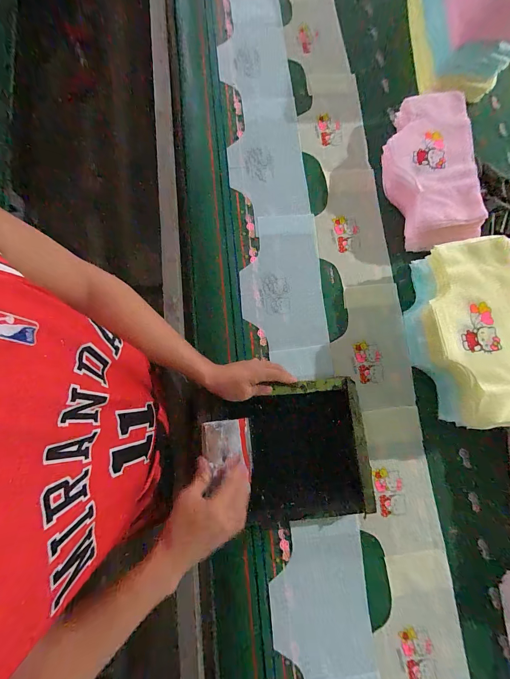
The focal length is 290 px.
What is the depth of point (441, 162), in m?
0.564
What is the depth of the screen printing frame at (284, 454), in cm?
50.5
